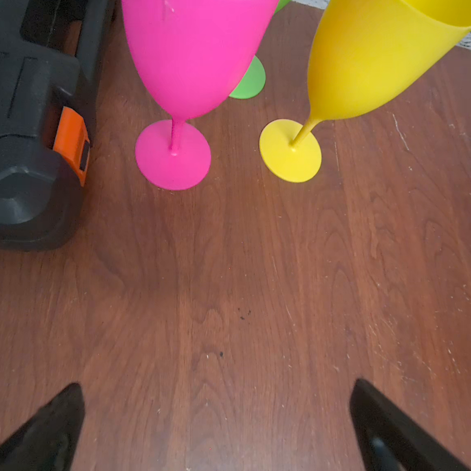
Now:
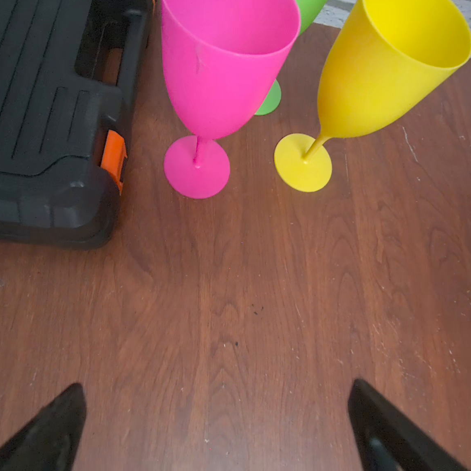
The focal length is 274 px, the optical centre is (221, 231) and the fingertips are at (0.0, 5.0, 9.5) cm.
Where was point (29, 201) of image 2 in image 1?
out of view
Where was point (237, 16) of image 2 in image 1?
out of view
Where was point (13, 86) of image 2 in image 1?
out of view
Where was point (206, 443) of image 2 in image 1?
out of view
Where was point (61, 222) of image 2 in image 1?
[0, 216]
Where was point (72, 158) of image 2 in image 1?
[14, 137]
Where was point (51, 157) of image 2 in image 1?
out of view
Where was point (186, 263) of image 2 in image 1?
[162, 264]
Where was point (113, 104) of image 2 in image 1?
[68, 75]
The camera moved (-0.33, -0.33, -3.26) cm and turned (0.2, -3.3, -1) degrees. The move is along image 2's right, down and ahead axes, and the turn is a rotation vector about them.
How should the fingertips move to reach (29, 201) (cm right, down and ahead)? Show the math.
In image 1: out of view, so can't triangulate
Depth by eye ≈ 19.3 cm
Right of the camera = (x − centre x) × depth / focal length = (29 − 221) × 19.3 / 274 = -13.5 cm
Down from the camera = (y − centre y) × depth / focal length = (201 − 231) × 19.3 / 274 = -2.1 cm
From the fingertips = (right, down, depth) − fingertips = (-13.5, -2.1, 19.3) − (0.0, 5.0, 9.5) = (-13.5, -7.1, 9.8) cm
Between the fingers? no
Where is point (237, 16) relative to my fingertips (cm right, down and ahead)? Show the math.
In image 1: out of view, so can't triangulate
Depth by eye ≈ 19.6 cm
Right of the camera ≈ 1.1 cm
Down from the camera ≈ -14.4 cm
From the fingertips = (right, down, depth) − fingertips = (1.1, -14.4, 19.6) − (0.0, 5.0, 9.5) = (1.1, -19.4, 10.1) cm
Between the fingers? no
